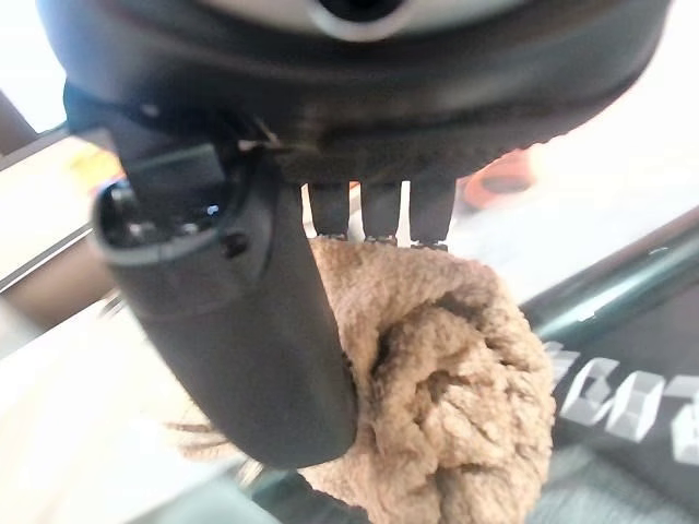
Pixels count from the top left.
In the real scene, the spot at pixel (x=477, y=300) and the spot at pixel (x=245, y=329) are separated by 5.9 centimetres, point to point.
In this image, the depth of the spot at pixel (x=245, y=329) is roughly 6.0 centimetres.
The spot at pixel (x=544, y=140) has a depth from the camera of 5.7 centimetres.
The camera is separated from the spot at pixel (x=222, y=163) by 5.2 centimetres.
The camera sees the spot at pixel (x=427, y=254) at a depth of 9.1 centimetres.
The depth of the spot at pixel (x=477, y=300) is 8.7 centimetres.
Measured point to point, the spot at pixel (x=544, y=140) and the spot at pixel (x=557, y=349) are 11.9 centimetres apart.
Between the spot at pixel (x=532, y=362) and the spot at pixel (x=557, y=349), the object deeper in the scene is the spot at pixel (x=557, y=349).
